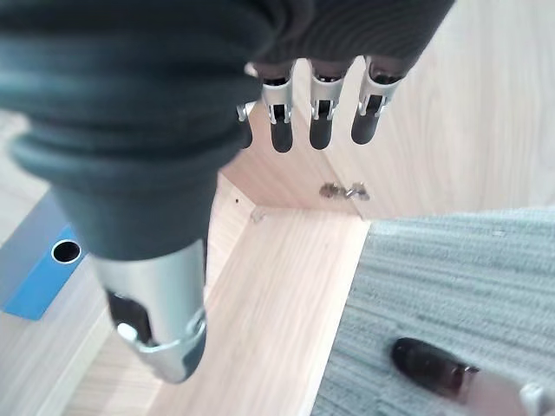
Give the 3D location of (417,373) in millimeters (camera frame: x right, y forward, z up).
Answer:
(277, 496, -276)

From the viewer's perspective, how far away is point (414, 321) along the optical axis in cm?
54.3

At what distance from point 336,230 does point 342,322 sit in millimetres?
201

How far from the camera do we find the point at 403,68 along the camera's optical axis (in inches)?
4.44

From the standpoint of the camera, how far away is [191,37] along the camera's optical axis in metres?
0.046

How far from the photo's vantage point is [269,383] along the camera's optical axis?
0.521 m

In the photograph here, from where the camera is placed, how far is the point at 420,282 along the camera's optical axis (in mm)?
571

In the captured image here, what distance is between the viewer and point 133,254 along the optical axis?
6.6cm

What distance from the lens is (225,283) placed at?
672 mm

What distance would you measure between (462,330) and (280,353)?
1.115ft

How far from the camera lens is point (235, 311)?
61.4 cm

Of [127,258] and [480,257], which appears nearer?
[127,258]

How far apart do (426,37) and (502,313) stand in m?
0.601

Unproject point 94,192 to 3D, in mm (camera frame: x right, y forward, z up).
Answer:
(-34, 55, 6)

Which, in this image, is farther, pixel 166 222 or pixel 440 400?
pixel 440 400

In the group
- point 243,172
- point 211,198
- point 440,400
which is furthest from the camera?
point 243,172

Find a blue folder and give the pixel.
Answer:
(39,274)

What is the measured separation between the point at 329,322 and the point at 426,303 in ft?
0.642
